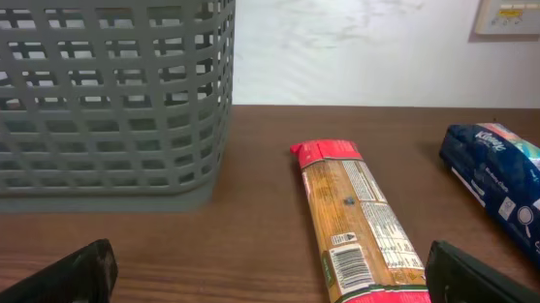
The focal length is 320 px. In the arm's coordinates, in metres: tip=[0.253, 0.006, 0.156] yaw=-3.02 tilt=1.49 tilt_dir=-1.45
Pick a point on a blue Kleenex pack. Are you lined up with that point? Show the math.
Blue Kleenex pack: at (522, 195)
Going straight down, the gripper lands: below the image
Error right in the image ≈ 0.249 m
Error up in the image ≈ 0.181 m
Image right, in the arm's axes = (cos(yaw), sin(yaw)) = (cos(-3.02), sin(-3.02)) = (-0.993, -0.121)
Image up, in the arm's axes = (-sin(yaw), cos(yaw)) = (0.121, -0.993)
Move = error right * image right + error up * image up = 0.249 * (-0.993, -0.121) + 0.181 * (0.121, -0.993) = (-0.225, -0.210) m
Goal = tip + move = (0.253, 0.006) + (-0.225, -0.210) = (0.028, -0.204) m
Distance to move = sqrt((-0.225)^2 + (-0.210)^2) = 0.308 m
Lined up (within 0.02 m)? 0.308 >= 0.02, so no
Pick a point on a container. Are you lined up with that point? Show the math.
Container: at (90, 82)
Going straight down, the gripper lands: below the image
Error right in the image ≈ -0.152 m
Error up in the image ≈ 0.184 m
Image right, in the arm's axes = (cos(yaw), sin(yaw)) = (cos(-3.02), sin(-3.02)) = (-0.993, -0.121)
Image up, in the arm's axes = (-sin(yaw), cos(yaw)) = (0.121, -0.993)
Move = error right * image right + error up * image up = -0.152 * (-0.993, -0.121) + 0.184 * (0.121, -0.993) = (0.173, -0.164) m
Goal = tip + move = (0.253, 0.006) + (0.173, -0.164) = (0.426, -0.158) m
Distance to move = sqrt(0.173^2 + (-0.164)^2) = 0.238 m
Lined up (within 0.02 m)? 0.238 >= 0.02, so no
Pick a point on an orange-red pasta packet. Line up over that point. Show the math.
Orange-red pasta packet: at (362, 224)
Going straight down, the gripper lands: below the image
Error right in the image ≈ 0.084 m
Error up in the image ≈ 0.155 m
Image right, in the arm's axes = (cos(yaw), sin(yaw)) = (cos(-3.02), sin(-3.02)) = (-0.993, -0.121)
Image up, in the arm's axes = (-sin(yaw), cos(yaw)) = (0.121, -0.993)
Move = error right * image right + error up * image up = 0.084 * (-0.993, -0.121) + 0.155 * (0.121, -0.993) = (-0.065, -0.164) m
Goal = tip + move = (0.253, 0.006) + (-0.065, -0.164) = (0.188, -0.158) m
Distance to move = sqrt((-0.065)^2 + (-0.164)^2) = 0.176 m
Lined up before moving (within 0.02 m)? 0.176 >= 0.02, so no
